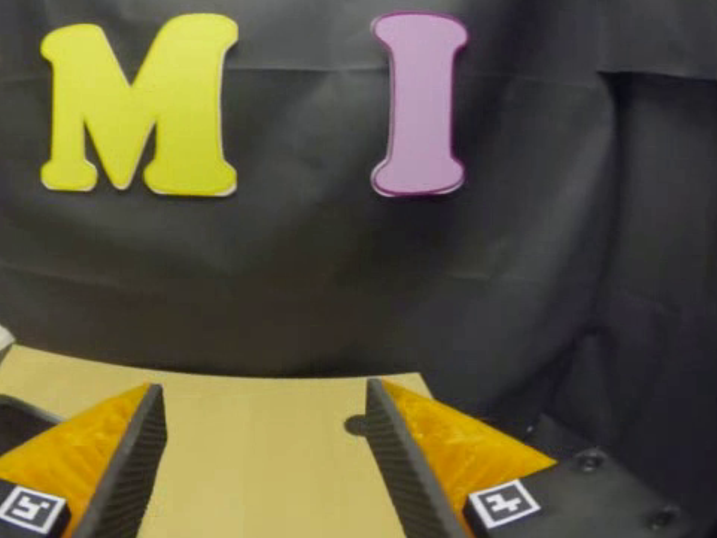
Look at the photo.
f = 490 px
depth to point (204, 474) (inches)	22.9
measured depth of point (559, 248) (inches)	35.1
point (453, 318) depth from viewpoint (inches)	35.1
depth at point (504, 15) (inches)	27.7
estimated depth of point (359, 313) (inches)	33.4
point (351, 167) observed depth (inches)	28.8
